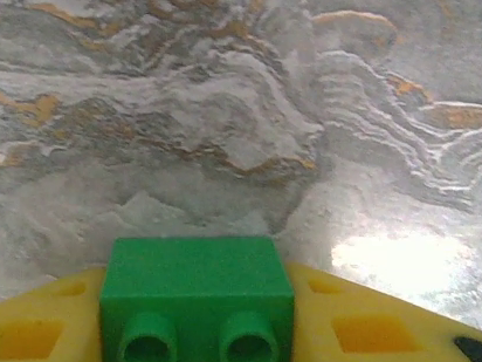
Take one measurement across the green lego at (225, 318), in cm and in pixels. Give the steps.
True span ≈ 3.0 cm
Edge pixels: (101, 318), (293, 318)
Apparent span = 293 - 101 = 192 px
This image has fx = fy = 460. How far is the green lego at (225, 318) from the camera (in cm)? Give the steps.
Depth = focal length * true span / apparent span = 460 * 3.0 / 192 = 7.2 cm
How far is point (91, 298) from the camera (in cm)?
7.7
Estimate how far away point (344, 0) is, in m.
0.083
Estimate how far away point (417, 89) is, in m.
0.087
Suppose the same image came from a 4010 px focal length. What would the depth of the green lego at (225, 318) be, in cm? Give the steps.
Depth = focal length * true span / apparent span = 4010 * 3.0 / 192 = 62.7 cm
